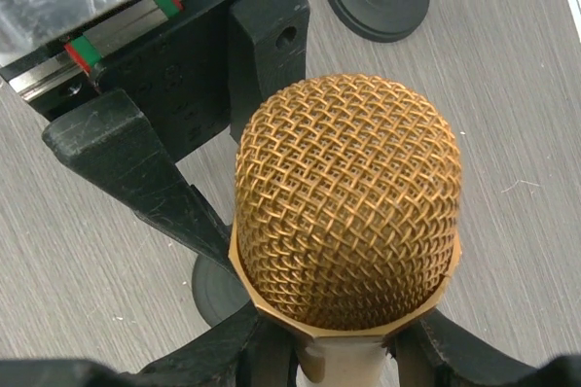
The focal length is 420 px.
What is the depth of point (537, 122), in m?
0.491
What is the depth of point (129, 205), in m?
0.131
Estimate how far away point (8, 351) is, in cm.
31.5
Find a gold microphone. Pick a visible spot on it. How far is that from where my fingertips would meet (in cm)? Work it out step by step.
Where the fingertips would meet: pixel (344, 289), depth ≈ 14.9 cm
Gold microphone: pixel (344, 252), depth ≈ 7.3 cm
Ahead = object depth - fingertip depth = 7.3 - 14.9 = -7.6 cm
Right of the fingertips ≈ 0.2 cm
Down from the fingertips ≈ -1.6 cm
Total distance = √(ahead² + right² + down²) = √((-7.6)² + 0.2² + (-1.6)²) = 7.8 cm
